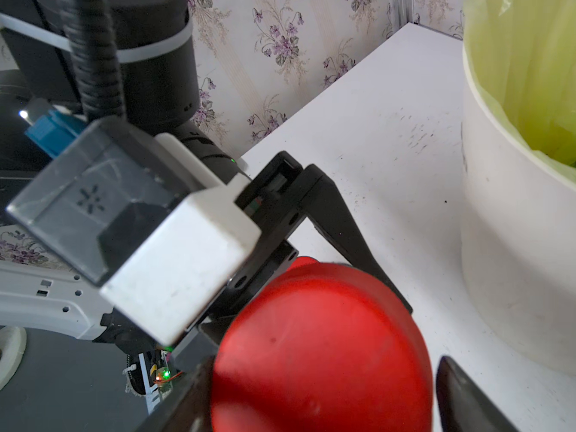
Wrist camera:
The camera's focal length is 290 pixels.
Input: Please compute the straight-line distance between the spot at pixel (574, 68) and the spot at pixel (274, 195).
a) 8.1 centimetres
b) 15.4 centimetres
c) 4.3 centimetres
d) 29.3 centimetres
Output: d)
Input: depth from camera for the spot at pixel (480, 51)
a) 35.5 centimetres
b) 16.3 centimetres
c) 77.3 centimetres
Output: b)
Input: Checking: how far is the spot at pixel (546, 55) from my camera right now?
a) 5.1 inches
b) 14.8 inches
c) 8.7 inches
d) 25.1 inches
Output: c)
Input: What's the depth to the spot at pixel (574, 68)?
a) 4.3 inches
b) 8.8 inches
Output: b)
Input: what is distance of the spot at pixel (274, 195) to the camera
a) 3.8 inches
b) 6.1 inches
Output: b)
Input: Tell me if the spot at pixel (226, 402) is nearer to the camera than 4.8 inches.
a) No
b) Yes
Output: b)
